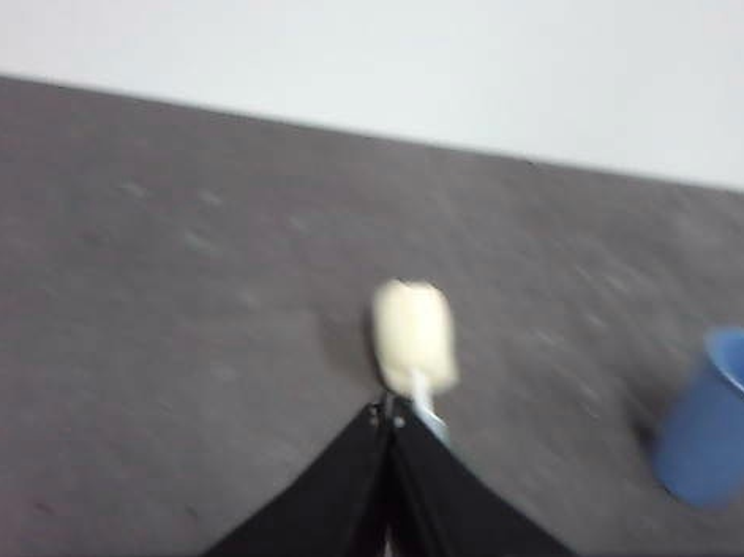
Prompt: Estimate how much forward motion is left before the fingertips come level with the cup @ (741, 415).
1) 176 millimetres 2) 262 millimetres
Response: 2

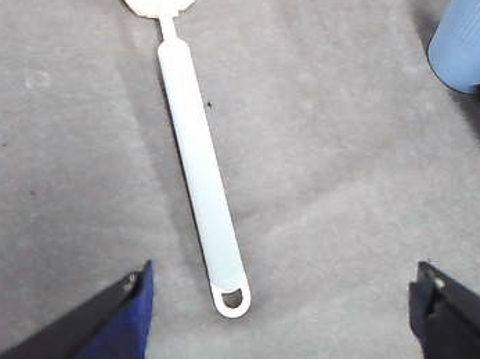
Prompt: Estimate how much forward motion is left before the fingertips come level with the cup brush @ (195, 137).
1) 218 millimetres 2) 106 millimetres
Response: 1

